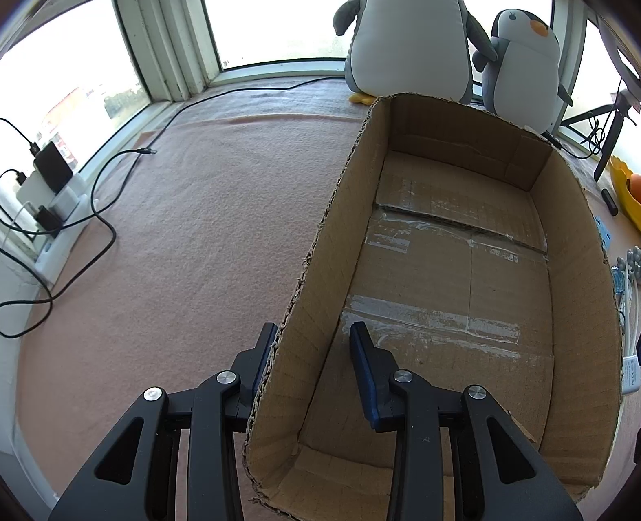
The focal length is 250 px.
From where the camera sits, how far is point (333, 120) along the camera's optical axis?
261mm

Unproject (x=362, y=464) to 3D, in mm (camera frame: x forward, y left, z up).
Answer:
(95, -22, -103)

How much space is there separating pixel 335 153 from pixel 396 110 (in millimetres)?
72

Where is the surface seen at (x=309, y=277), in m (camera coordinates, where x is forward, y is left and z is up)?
(0.090, 0.004, -0.006)

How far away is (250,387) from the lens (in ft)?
0.238

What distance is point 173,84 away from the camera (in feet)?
1.130

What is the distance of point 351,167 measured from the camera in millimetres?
119

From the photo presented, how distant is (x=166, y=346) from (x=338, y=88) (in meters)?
0.398

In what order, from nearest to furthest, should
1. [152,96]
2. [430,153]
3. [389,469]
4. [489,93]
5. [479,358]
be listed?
1. [389,469]
2. [479,358]
3. [430,153]
4. [489,93]
5. [152,96]

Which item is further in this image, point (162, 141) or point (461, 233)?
point (162, 141)

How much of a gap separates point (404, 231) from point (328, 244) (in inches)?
3.34

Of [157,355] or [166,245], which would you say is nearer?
[157,355]

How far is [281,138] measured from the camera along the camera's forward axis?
246mm

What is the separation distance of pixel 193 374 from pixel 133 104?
503 millimetres

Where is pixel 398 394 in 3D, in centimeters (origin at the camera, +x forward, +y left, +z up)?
(7.2, -2.6, -4.4)

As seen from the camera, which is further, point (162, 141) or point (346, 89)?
point (346, 89)

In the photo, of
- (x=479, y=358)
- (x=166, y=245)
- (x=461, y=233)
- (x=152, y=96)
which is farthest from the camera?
(x=152, y=96)

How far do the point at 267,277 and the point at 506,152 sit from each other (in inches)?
9.10

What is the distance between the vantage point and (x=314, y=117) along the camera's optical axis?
0.266 meters

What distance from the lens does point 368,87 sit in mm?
271

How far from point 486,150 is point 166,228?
29.6 centimetres

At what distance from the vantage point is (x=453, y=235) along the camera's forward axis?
0.162m

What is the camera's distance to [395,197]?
0.180 m
